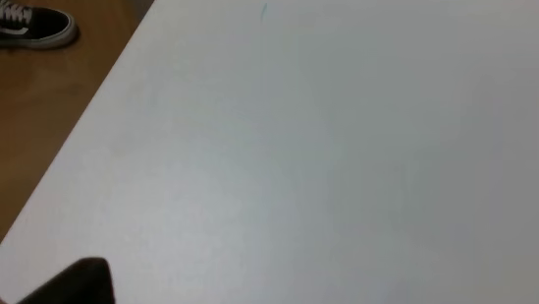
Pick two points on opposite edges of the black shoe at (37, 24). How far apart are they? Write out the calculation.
Physical span ≈ 9.7 cm
Edge pixels: (36, 49), (39, 7)
Apparent span = sqrt((39 - 36)^2 + (49 - 7)^2) = 42 px
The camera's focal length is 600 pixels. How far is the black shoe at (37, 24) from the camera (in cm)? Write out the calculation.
Depth = focal length * physical span / apparent span = 600 * 9.7 / 42 = 138.6 cm
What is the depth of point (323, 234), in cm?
36.3
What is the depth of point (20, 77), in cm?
137.6
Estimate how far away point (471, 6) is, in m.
0.453
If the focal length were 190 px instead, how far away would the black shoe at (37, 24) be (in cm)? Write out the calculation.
Depth = focal length * physical span / apparent span = 190 * 9.7 / 42 = 43.9 cm
